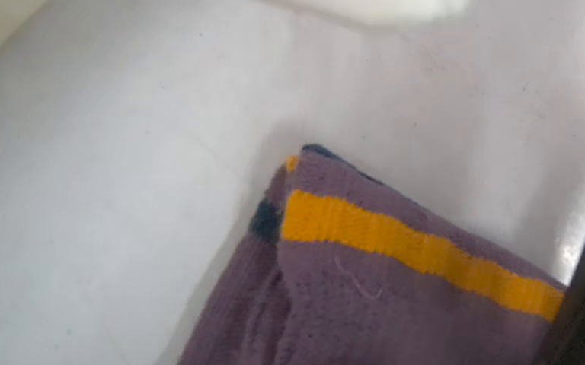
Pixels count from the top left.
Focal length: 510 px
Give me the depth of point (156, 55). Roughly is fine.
143mm

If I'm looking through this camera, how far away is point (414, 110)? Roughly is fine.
143mm

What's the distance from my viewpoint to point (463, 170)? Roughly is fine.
141mm

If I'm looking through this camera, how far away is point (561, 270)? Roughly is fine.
136mm

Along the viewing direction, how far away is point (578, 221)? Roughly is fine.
138mm

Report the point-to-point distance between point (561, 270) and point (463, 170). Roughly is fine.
40mm

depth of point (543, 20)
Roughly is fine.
149mm

